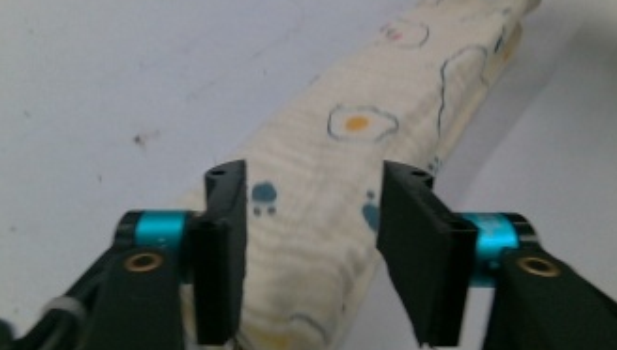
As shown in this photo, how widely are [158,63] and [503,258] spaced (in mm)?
213

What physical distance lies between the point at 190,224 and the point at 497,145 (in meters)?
0.208

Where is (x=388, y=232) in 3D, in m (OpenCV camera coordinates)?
(0.019, 0.014, 0.100)

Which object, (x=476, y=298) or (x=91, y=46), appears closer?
(x=476, y=298)

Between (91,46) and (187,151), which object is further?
(91,46)

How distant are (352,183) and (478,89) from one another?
0.123 m

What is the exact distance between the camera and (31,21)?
233 mm

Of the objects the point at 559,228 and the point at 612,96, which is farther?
the point at 612,96

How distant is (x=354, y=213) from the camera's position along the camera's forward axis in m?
0.159

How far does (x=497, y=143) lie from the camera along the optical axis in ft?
0.785

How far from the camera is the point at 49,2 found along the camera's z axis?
0.247 metres

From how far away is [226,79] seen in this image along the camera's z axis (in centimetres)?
23.2

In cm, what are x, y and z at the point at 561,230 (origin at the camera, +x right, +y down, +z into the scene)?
(12.2, 2.7, 20.8)

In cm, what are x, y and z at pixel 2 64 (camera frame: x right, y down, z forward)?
(-16.5, -6.0, 20.6)

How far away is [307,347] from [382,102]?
0.131 metres

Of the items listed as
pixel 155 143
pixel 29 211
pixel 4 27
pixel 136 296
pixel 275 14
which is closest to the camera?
pixel 136 296

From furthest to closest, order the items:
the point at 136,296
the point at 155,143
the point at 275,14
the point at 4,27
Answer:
the point at 275,14, the point at 4,27, the point at 155,143, the point at 136,296

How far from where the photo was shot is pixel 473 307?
173 millimetres

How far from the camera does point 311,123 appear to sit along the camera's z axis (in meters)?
0.197

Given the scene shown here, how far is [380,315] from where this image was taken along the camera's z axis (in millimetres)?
162

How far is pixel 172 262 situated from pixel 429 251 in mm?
48

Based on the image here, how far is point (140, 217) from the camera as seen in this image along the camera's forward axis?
0.080 metres

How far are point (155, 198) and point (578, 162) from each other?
0.230 meters
